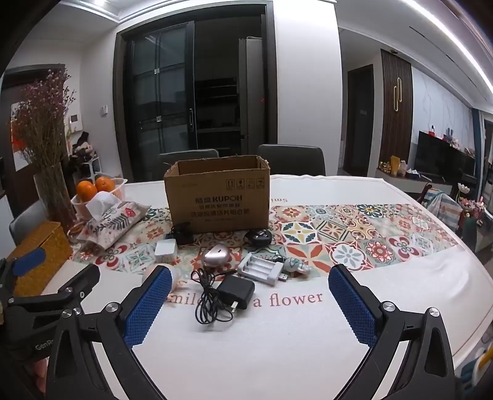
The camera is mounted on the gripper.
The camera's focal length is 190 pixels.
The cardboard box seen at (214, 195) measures twenty-two centimetres across.
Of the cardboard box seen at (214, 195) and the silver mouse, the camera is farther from the cardboard box.
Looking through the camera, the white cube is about thirty-six centimetres away.
